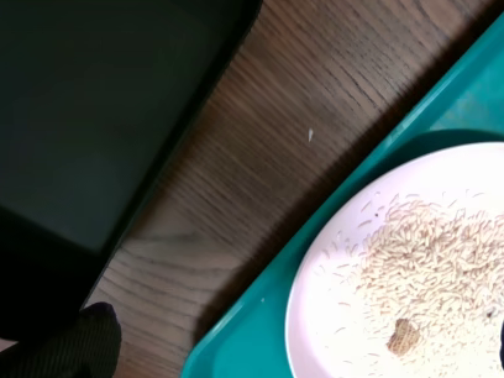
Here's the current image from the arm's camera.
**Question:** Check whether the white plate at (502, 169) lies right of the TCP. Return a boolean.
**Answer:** True

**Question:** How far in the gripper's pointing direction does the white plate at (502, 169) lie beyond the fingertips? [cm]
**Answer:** Roughly 11 cm

